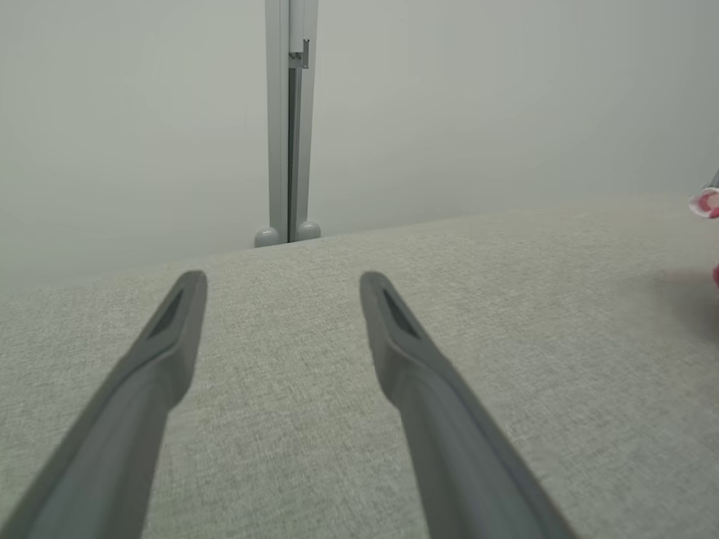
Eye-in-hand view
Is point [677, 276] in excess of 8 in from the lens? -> Yep
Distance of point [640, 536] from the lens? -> Approx. 0.143 m
